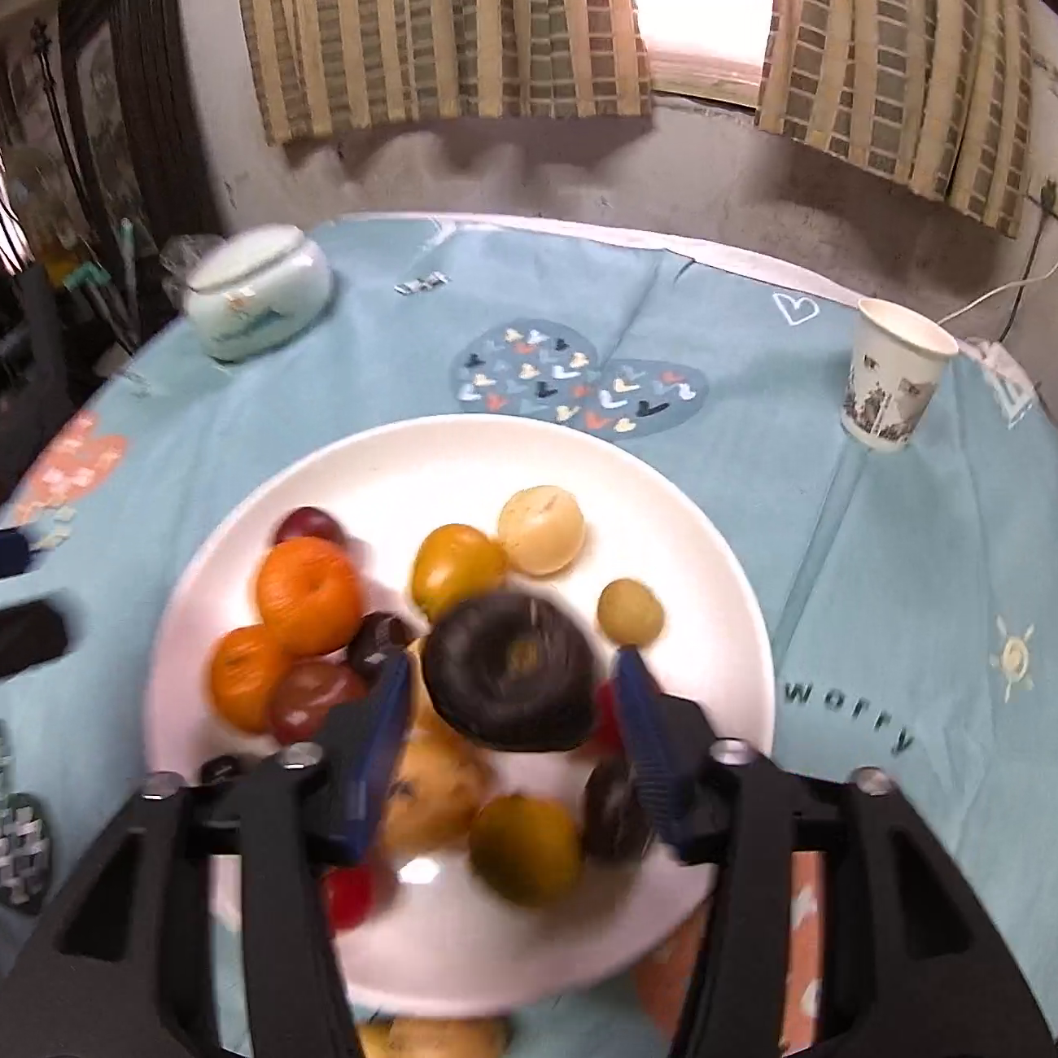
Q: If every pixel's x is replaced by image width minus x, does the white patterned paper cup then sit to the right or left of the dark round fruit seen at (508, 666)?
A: left
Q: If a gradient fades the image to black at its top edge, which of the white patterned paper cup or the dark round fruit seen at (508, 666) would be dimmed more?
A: the white patterned paper cup
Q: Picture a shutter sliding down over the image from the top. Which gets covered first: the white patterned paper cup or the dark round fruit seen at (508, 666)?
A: the white patterned paper cup
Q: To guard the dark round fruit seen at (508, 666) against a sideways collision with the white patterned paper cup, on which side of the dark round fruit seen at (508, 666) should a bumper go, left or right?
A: right
